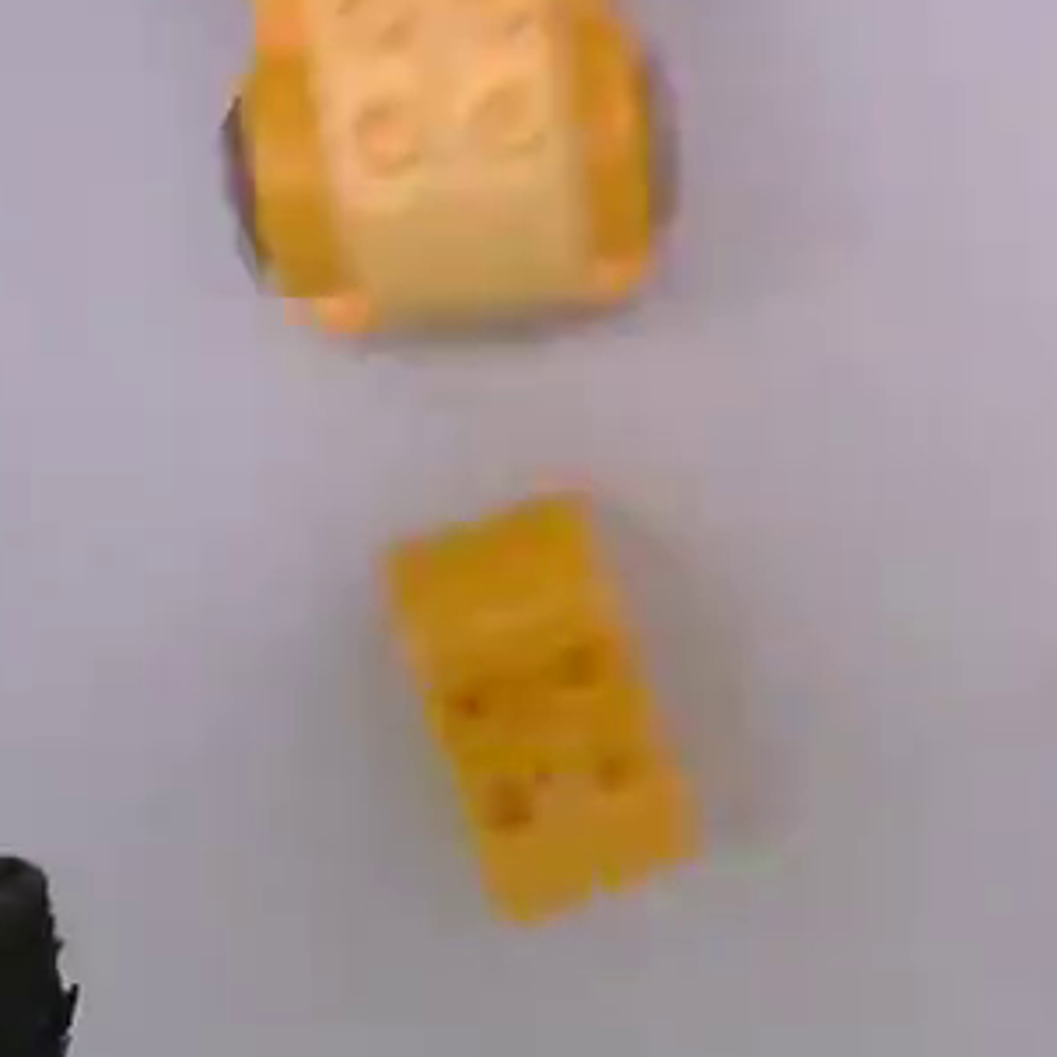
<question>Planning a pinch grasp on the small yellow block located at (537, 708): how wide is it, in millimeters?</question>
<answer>31mm</answer>
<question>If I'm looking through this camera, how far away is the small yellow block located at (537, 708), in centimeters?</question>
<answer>20cm</answer>
